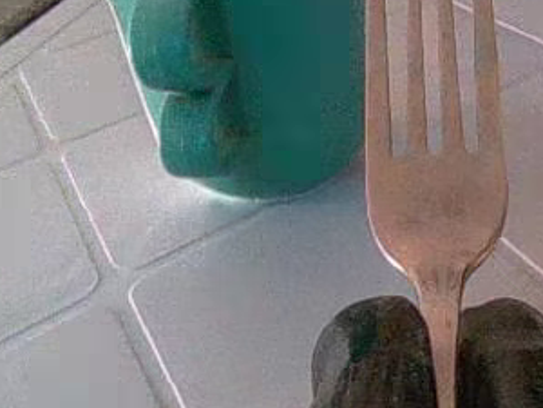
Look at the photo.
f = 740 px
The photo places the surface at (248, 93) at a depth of 0.210 m.
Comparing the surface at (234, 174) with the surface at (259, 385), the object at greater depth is the surface at (234, 174).
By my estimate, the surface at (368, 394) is 0.071 m from the camera.
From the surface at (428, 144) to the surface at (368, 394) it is 0.066 m.
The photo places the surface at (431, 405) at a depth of 0.071 m.
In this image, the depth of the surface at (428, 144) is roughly 0.127 m.
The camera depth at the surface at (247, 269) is 0.216 m.
